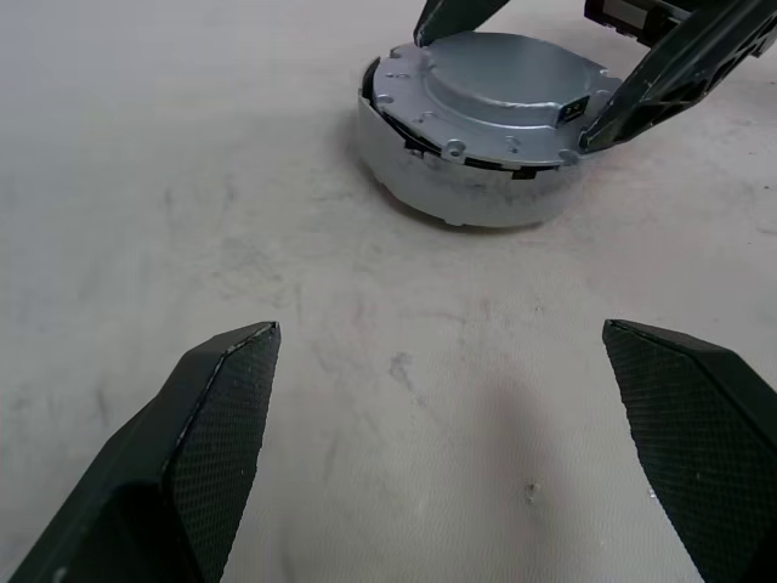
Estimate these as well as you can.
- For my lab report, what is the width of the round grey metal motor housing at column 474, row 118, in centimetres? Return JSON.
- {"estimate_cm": 8.6}
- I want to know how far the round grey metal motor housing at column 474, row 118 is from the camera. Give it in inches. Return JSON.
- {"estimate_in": 6.3}
